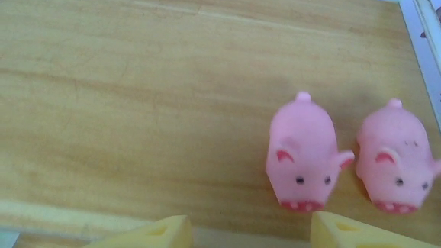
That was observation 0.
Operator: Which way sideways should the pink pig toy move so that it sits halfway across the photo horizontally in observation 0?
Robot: Left
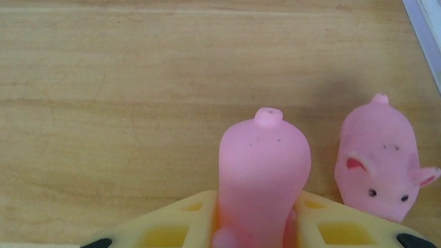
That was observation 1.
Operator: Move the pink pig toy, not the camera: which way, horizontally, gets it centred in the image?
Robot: Left
